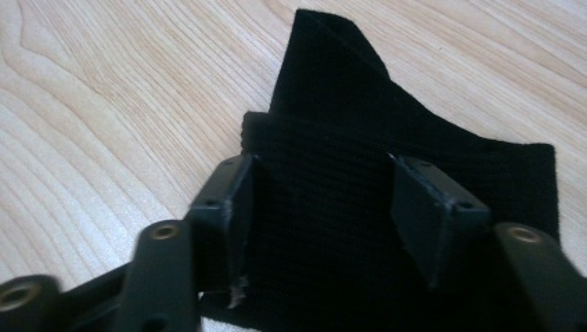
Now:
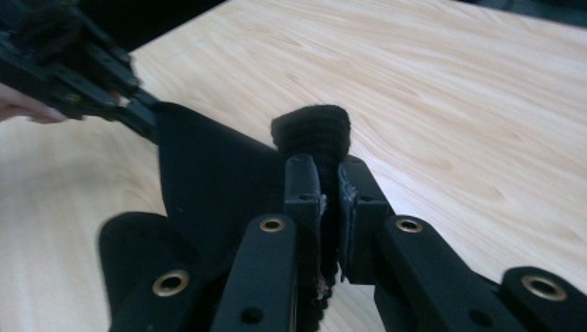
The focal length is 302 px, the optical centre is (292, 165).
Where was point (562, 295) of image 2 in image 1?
on the gripper
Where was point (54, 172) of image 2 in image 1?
out of view
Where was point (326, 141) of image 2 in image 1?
moved
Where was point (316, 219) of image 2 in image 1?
on the gripper
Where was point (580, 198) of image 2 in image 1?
out of view
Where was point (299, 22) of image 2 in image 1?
out of view
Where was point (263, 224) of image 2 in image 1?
on the gripper
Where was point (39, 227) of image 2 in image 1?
out of view
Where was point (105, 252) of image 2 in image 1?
out of view
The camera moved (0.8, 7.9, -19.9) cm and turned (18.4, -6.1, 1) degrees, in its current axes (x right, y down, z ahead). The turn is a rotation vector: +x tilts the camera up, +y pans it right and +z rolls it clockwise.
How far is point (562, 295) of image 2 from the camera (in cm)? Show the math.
Match in image 1: it moves with the camera, so can't triangulate
Estimated depth ≈ 5.2 cm
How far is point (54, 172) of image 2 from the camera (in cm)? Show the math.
Match in image 1: out of view, so can't triangulate
Estimated depth ≈ 33.6 cm
